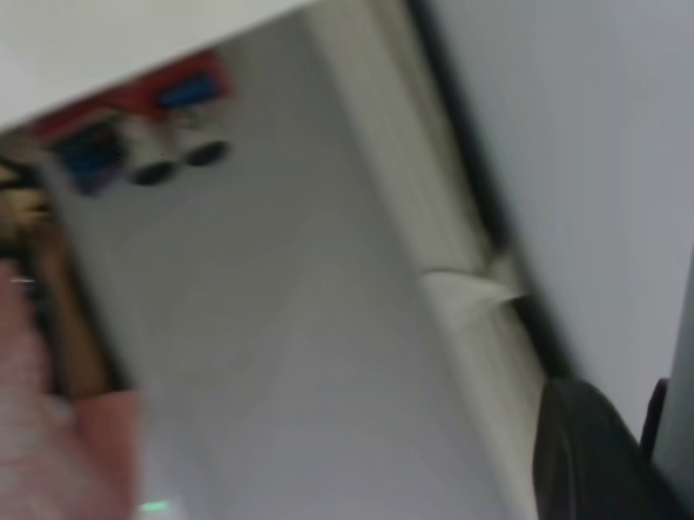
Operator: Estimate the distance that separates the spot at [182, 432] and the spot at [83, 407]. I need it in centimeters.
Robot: approximately 30.5 cm
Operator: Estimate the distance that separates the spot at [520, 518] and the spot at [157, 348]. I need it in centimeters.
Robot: approximately 76.8 cm
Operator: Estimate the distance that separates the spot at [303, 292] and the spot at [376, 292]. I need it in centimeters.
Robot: approximately 14.2 cm
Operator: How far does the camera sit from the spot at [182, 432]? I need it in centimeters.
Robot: approximately 142.2 cm
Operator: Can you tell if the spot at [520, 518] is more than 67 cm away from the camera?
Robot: yes
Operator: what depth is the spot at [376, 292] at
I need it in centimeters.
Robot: approximately 138.6 cm
